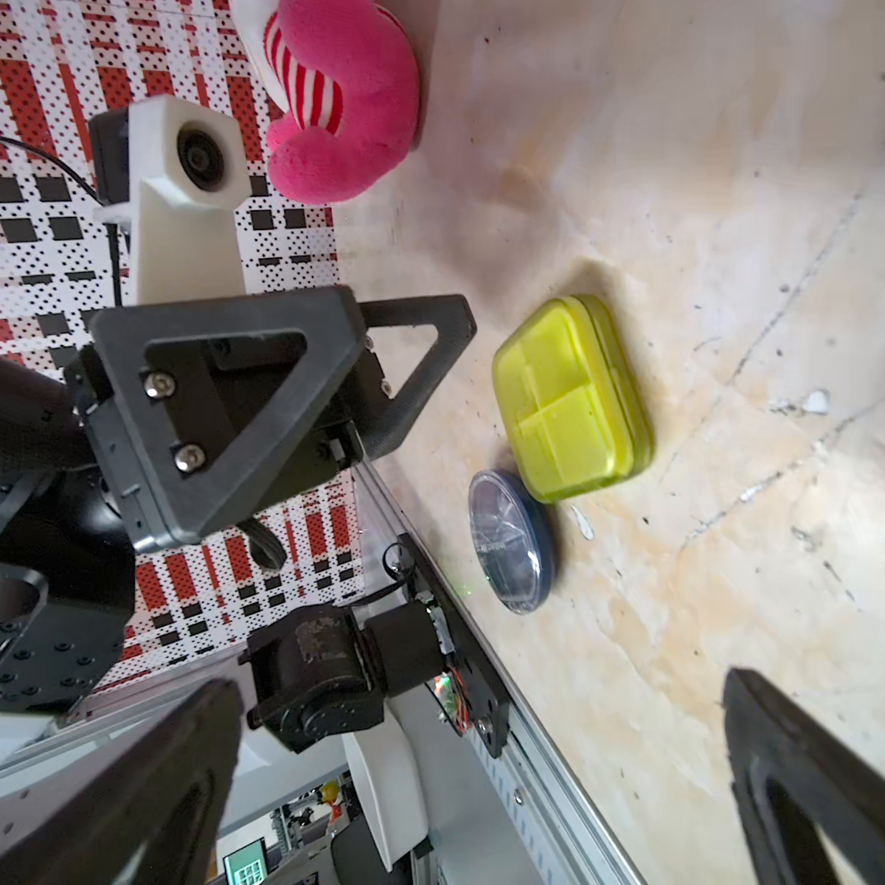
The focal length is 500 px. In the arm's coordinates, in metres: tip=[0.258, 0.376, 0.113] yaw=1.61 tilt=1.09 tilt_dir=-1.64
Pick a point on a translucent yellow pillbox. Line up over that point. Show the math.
Translucent yellow pillbox: at (567, 394)
Where the gripper would land: (803, 562)
Gap right in the picture ≈ -0.082 m
Gap up in the picture ≈ 0.027 m
Picture right, in the arm's axes = (cos(yaw), sin(yaw)) = (cos(1.61), sin(1.61)) = (-0.039, 0.999)
Picture up, in the arm's axes = (-sin(yaw), cos(yaw)) = (-0.999, -0.039)
Move = gap right · picture right + gap up · picture up = -0.082 · (-0.039, 0.999) + 0.027 · (-0.999, -0.039) = (-0.024, -0.083) m
New position = tip + move = (0.258, 0.376) + (-0.024, -0.083) = (0.234, 0.293) m
Length of the move = √((-0.024)² + (-0.083)²) = 0.086 m
Lined up before moving (within 0.02 m)? 0.086 ≥ 0.02, so no
